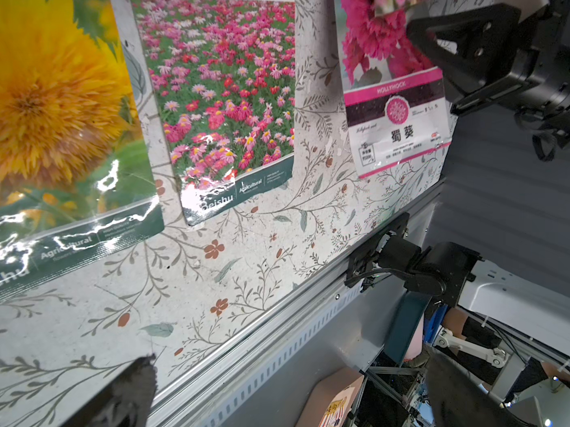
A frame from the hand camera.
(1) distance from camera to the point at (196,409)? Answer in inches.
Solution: about 11.7 inches
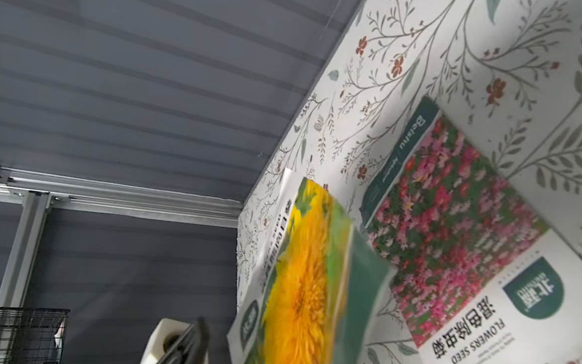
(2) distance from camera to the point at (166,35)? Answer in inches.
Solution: about 17.7 inches
